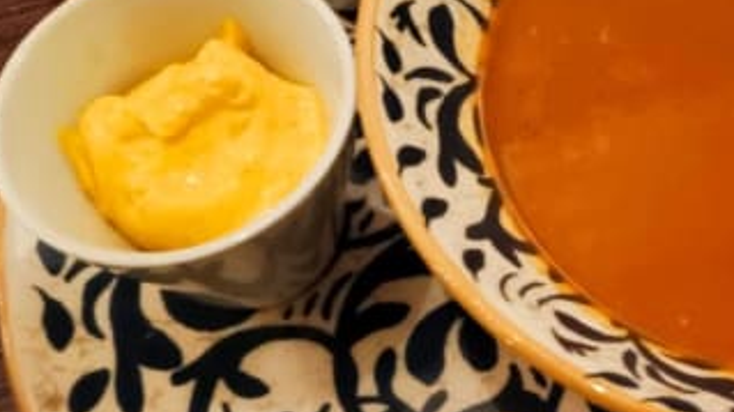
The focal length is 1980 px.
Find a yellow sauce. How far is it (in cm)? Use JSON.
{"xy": [196, 146], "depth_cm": 37.0}
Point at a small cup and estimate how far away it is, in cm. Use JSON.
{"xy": [125, 58], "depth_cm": 38.4}
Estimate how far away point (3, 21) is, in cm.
42.7
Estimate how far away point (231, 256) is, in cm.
35.6
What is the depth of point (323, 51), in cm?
37.3
